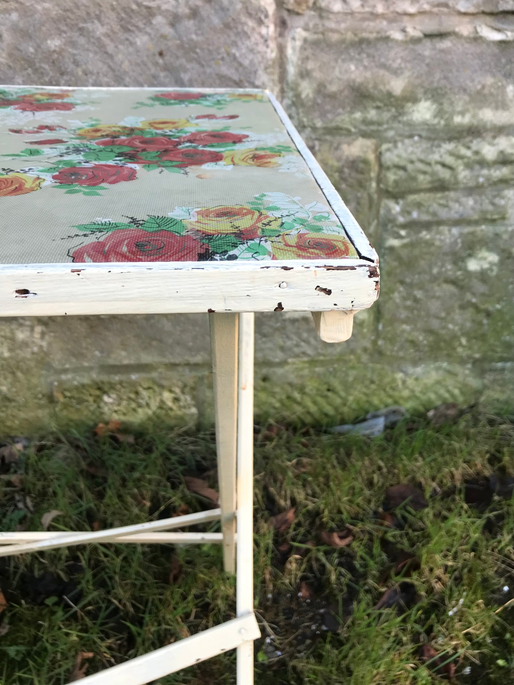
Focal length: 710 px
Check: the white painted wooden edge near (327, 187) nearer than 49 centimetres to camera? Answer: No.
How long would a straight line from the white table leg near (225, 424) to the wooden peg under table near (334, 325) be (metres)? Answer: 0.385 metres.
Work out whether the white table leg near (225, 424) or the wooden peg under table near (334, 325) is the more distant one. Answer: The white table leg.
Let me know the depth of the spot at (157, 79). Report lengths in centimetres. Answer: 136.1 centimetres.
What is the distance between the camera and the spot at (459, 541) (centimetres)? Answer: 146.3 centimetres.
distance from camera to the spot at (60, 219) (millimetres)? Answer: 658 millimetres.
